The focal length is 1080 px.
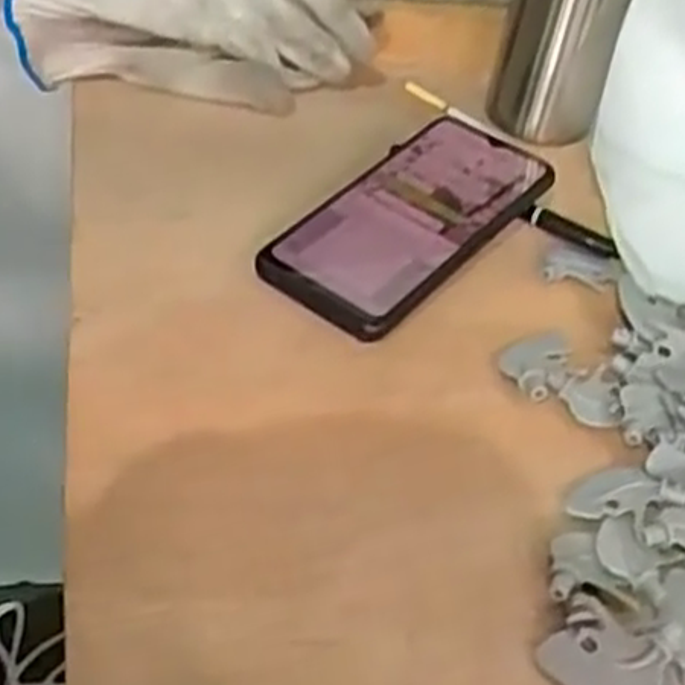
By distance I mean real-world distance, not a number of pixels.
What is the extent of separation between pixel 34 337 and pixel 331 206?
0.38m

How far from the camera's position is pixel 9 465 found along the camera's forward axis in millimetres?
928

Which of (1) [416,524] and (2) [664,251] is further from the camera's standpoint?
(2) [664,251]

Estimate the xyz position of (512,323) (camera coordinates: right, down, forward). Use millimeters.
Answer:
(82, -9, 524)

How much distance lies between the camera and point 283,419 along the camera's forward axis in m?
0.46

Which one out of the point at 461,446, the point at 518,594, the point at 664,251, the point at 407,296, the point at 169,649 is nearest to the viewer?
the point at 169,649

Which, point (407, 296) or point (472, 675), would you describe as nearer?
point (472, 675)

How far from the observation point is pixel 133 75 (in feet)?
2.08

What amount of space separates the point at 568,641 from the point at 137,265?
0.865 ft

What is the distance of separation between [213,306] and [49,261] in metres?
0.33

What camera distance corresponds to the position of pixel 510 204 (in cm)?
56.8

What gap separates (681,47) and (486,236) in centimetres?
16.4

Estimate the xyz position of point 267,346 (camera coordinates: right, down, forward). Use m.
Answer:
(-0.034, 0.002, 0.491)

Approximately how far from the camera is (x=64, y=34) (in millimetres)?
616

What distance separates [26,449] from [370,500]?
0.56m

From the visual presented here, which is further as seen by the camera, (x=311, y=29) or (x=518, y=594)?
(x=311, y=29)

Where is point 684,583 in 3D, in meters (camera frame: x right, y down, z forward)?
(0.132, 0.093, 0.415)

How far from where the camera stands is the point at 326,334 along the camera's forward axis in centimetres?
49.9

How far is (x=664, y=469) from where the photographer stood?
0.45m

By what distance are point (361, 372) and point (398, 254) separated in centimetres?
7.0

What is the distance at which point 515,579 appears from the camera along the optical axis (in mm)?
413

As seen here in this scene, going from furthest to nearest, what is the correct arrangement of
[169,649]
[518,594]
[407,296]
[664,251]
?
[664,251]
[407,296]
[518,594]
[169,649]

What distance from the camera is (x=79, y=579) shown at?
0.39 metres
